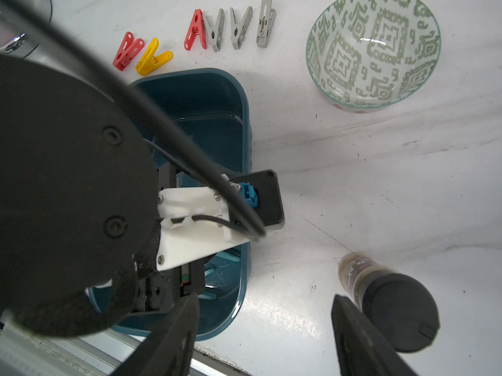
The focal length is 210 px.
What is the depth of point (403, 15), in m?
0.21
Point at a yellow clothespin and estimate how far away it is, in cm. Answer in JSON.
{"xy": [150, 63], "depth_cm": 31.2}
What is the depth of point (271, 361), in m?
0.23
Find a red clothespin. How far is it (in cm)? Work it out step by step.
Location: (129, 49)
Opposite edges: (117, 68), (134, 40)
Span in the image = sqrt((134 - 117)^2 + (68 - 40)^2) = 33 px
Actual span ≈ 4.9 cm
Distance = focal length * actual span / span in the image = 210 * 4.9 / 33 = 31.2 cm
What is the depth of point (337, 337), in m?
0.09
